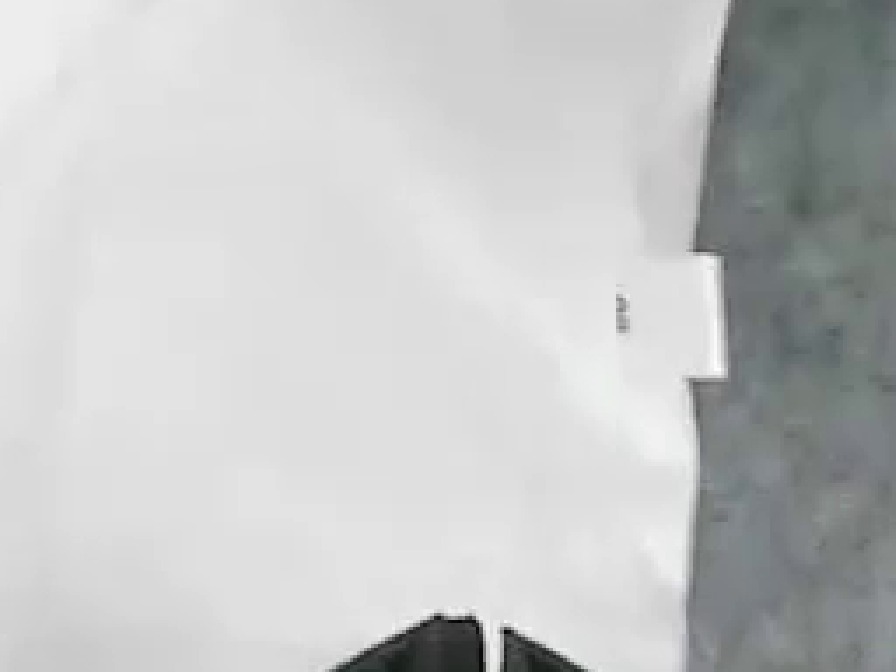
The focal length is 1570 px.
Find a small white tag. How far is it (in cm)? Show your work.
Position in the image: (673, 330)
Edges: (672, 260), (672, 372)
Apparent size = 372 - 260 = 112 px
True size ≈ 1.5 cm
Distance from the camera = focal length · true size / apparent size = 1570 · 1.5 / 112 = 21.0 cm
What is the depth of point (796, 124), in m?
0.22
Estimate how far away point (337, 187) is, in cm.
20.9
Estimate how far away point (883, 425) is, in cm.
22.4
